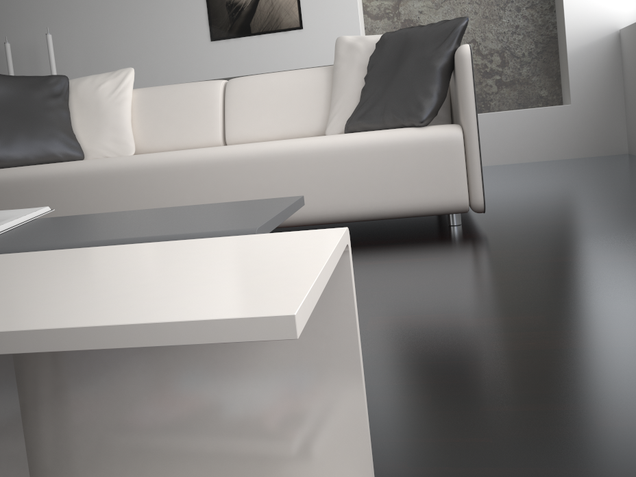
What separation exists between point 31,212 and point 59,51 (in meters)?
4.38

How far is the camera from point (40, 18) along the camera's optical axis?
4849 mm

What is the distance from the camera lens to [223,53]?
460 cm

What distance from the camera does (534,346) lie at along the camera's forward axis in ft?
3.57

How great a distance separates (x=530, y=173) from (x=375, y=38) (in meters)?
1.52

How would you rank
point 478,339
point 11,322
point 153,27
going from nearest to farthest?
point 11,322
point 478,339
point 153,27

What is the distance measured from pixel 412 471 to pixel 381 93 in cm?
186

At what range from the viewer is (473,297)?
140 cm

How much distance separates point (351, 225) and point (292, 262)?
200cm

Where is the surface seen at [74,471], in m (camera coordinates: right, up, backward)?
(-0.29, -0.27, -0.75)

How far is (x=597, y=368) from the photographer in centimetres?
98

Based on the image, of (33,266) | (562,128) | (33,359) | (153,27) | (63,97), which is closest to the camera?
(33,266)

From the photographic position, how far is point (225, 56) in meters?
4.61

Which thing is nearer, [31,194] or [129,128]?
[31,194]

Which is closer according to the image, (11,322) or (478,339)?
(11,322)

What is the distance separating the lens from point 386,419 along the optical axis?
90 cm

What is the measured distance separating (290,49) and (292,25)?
7.0 inches

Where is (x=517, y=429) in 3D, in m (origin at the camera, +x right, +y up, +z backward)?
(0.26, -0.25, -0.83)

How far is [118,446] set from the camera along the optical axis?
0.74 meters

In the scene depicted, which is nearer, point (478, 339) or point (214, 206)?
point (214, 206)

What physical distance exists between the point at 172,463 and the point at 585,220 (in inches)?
70.4

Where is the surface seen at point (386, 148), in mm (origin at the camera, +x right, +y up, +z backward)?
(248, 324, -2146)

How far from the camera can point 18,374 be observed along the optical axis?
74cm
